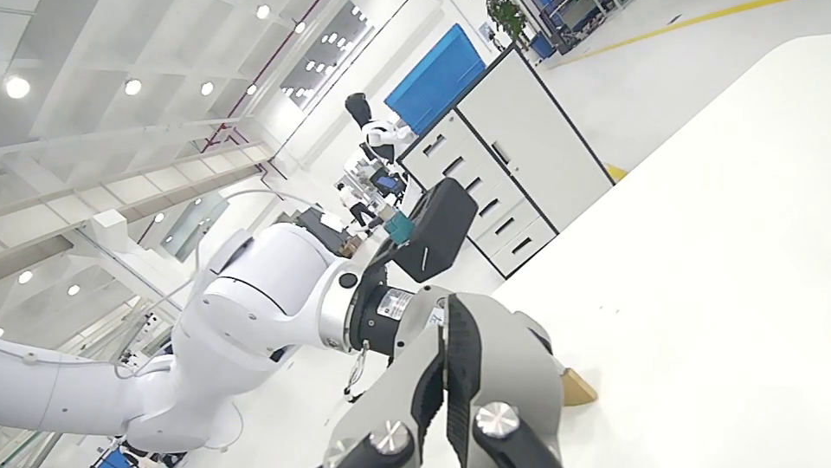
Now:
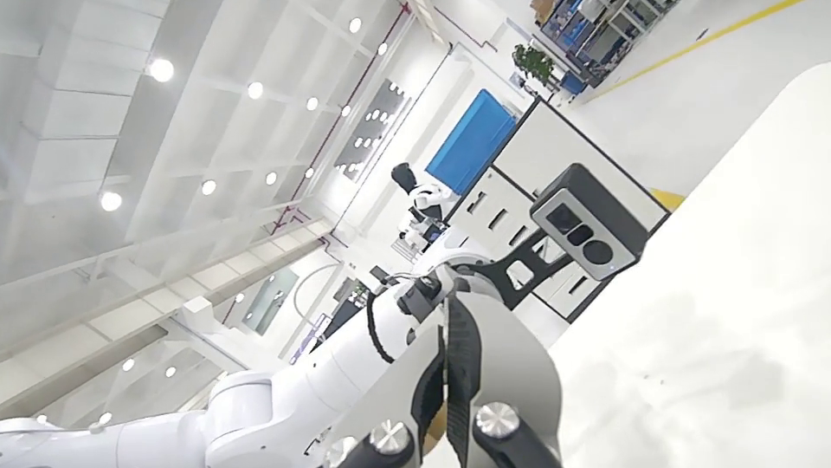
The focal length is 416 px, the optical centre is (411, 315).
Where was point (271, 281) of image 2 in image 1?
[197, 204]
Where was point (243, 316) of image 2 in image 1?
[162, 239]
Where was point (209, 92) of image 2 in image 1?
out of view
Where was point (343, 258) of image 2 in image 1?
[280, 190]
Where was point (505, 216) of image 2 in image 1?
[460, 164]
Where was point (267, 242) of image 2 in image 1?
[195, 160]
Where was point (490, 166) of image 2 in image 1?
[453, 109]
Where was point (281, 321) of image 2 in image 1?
[205, 250]
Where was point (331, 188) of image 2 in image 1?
[275, 111]
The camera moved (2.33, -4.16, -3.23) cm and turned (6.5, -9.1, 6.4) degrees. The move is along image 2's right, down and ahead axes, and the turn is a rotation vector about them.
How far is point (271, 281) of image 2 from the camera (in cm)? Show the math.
In image 1: (197, 204)
Lens distortion: small
Corrected for the turn = (197, 204) rotated by (-6.5, 9.1, -6.4) degrees = (271, 278)
Shift in y = 278 − 281 = -3 px, too small to triangulate
Depth ≈ 591.9 cm
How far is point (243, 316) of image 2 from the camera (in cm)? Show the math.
In image 1: (162, 239)
Lens distortion: small
Corrected for the turn = (162, 239) rotated by (-6.5, 9.1, -6.4) degrees = (243, 313)
Shift in y = 313 − 316 = -3 px, too small to triangulate
Depth ≈ 599.1 cm
